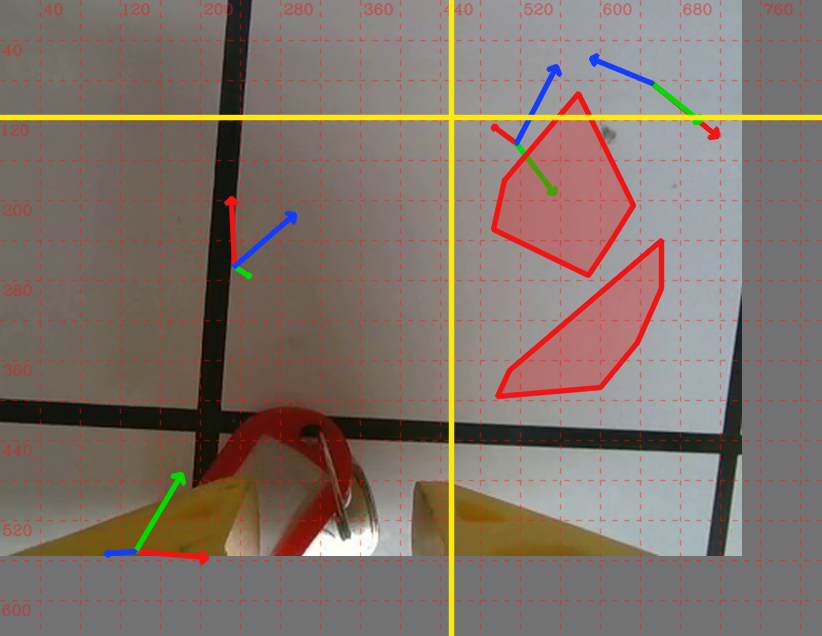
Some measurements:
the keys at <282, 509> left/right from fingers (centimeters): left by 0.9
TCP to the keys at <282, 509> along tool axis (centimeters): 1.3
